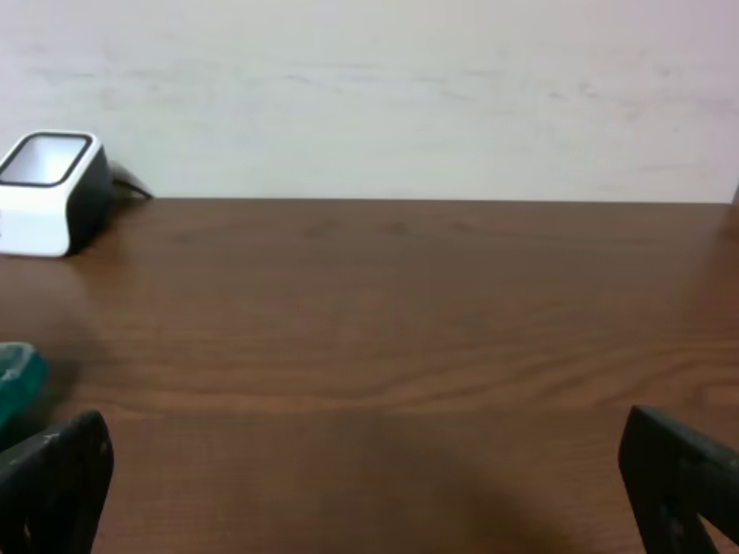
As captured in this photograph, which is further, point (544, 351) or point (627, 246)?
point (627, 246)

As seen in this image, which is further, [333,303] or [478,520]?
[333,303]

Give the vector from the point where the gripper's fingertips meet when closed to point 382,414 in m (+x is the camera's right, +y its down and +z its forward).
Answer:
(0.010, 0.053, 0.222)

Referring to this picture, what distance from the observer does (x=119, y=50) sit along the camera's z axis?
504mm

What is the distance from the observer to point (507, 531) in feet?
0.836

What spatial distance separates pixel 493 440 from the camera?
30.4 centimetres

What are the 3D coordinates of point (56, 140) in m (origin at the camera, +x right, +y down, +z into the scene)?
(-0.314, -0.136, 0.489)

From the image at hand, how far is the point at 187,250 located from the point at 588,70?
47.0 cm

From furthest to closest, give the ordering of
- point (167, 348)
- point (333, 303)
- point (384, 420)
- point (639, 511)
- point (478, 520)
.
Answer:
point (333, 303) → point (167, 348) → point (384, 420) → point (478, 520) → point (639, 511)

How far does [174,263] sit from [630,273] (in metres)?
0.435

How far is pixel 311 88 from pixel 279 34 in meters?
0.062

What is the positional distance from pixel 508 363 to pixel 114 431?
265 mm

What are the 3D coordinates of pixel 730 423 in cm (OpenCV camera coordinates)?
(23.3, 9.5, 32.5)

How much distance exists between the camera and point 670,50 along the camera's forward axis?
0.547 metres

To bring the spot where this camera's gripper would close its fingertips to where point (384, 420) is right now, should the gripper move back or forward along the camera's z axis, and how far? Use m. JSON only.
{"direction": "forward", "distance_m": 0.219}

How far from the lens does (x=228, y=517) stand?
253mm

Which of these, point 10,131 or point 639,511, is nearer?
point 639,511

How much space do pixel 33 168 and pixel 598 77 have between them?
1.939ft

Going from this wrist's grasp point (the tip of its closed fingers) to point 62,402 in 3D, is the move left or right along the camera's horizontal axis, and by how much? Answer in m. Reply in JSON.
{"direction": "left", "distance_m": 0.194}

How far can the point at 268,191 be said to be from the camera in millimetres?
594

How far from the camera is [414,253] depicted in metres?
0.502

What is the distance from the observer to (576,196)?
0.626m

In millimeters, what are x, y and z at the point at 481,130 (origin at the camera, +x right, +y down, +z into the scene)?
(127, -168, 574)

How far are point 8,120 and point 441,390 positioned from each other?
54.0cm

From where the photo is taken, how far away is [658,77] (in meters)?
0.560

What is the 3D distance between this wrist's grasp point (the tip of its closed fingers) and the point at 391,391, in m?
0.244

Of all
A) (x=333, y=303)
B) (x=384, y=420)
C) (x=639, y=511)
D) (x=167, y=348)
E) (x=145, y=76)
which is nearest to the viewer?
(x=639, y=511)
